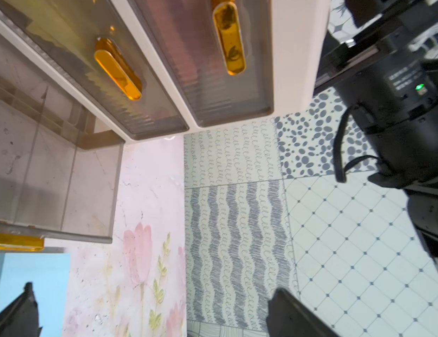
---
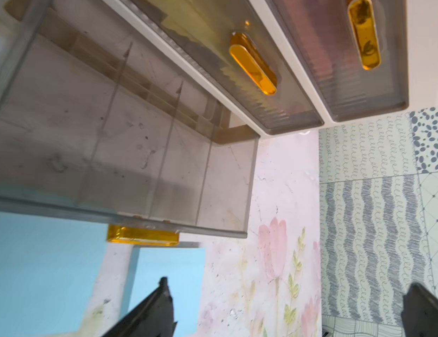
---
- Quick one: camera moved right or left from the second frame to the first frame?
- right
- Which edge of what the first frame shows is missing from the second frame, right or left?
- right
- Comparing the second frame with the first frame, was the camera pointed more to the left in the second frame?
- yes
